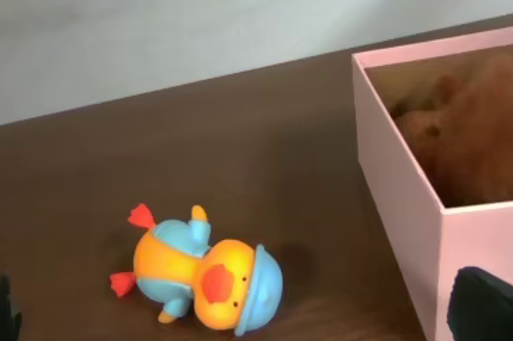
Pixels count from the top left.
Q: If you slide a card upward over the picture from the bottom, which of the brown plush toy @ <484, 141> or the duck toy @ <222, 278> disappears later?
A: the brown plush toy
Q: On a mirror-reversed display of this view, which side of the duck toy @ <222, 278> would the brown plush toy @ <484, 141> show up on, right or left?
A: left
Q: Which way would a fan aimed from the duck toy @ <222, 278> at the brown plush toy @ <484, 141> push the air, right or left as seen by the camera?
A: right
